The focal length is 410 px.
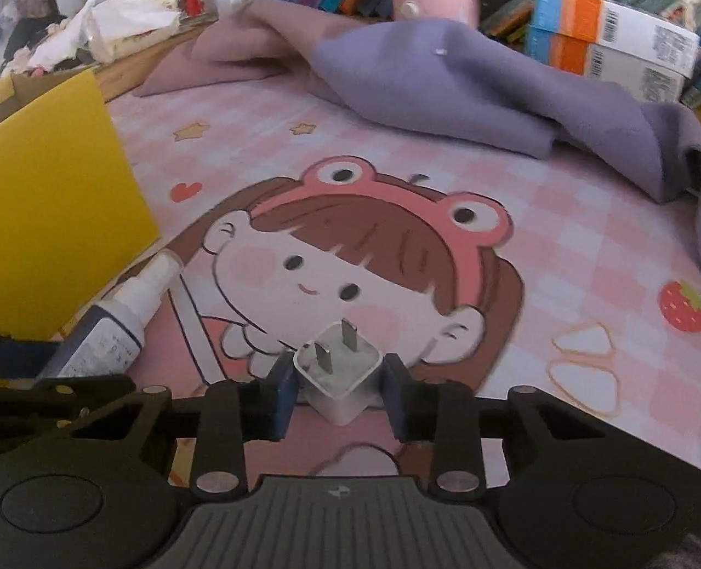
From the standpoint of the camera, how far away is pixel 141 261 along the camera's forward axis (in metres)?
0.22

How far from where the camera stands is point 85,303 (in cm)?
20.3

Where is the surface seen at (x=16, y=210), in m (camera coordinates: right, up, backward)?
(-0.161, 0.034, -0.146)

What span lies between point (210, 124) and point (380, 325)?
0.27 metres

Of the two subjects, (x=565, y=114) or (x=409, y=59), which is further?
(x=409, y=59)

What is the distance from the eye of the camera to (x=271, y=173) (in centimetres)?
27.2

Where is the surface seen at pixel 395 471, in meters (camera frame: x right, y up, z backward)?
(0.017, -0.070, -0.141)

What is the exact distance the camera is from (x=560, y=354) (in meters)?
0.17

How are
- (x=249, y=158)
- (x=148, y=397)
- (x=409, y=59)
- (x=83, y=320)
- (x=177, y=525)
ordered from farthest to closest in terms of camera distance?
(x=249, y=158) > (x=409, y=59) > (x=83, y=320) > (x=148, y=397) > (x=177, y=525)

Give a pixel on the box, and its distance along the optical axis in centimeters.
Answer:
(22, 207), 14.9 centimeters

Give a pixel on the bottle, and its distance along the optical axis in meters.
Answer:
(114, 323), 0.153 meters

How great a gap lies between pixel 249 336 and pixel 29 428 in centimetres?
11.0

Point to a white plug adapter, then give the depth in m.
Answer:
(337, 378), 0.127 m

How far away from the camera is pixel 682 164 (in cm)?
19.7

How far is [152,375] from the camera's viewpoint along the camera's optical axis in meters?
0.17

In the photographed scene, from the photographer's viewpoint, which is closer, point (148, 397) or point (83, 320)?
point (148, 397)

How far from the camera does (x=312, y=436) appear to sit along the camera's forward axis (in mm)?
152

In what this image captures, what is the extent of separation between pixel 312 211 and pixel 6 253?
176 millimetres

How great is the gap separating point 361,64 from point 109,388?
0.872 ft

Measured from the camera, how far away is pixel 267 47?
1.148 feet
